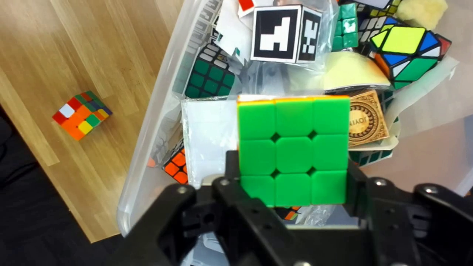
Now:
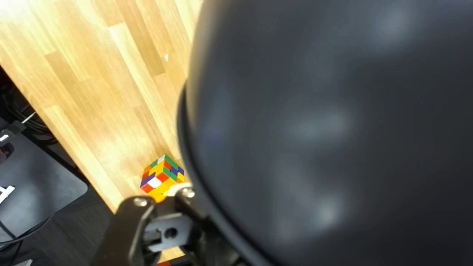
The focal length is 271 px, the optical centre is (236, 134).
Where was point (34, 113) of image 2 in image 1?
out of view
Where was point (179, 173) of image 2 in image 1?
[101, 110]
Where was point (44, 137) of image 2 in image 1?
out of view
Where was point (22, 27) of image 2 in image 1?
out of view
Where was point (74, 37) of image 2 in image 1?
out of view
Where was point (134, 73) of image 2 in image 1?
out of view
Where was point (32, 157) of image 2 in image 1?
out of view
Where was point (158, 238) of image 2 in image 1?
on the gripper
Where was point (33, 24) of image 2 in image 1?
out of view
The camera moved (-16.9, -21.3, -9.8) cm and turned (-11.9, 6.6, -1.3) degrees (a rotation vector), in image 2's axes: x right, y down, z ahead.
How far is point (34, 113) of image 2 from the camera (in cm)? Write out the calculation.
Same point in image 1: out of view, so can't triangulate
Depth by eye ≈ 46.1 cm
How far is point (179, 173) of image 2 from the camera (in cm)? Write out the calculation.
Same point in image 1: (101, 110)
Lens distortion: small
With the camera's turn undone = (101, 110) rotated by (11.9, -6.6, 1.3) degrees = (53, 44)
Disparity in y = 44 - 173 = -129 px
Pixels from centre = 44 - 134 = -90 px
Depth = (focal length * move down - pixels from centre * move ahead) / disparity = (271 * (-21.3) - (-90) * (-9.8)) / (-129) = (-5772.3 - 882) / (-129) = -6654.3 / (-129) = 51.6 cm
